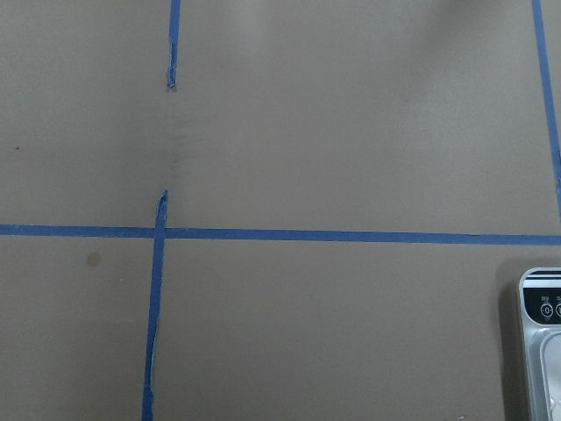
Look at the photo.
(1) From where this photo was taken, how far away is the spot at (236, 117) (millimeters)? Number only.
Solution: 413
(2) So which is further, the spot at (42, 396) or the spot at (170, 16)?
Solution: spot at (170, 16)
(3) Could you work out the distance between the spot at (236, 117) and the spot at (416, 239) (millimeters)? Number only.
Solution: 217
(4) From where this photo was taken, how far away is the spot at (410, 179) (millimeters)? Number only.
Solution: 410
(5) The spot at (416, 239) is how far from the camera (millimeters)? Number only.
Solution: 399
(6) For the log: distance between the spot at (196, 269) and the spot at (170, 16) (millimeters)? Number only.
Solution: 268
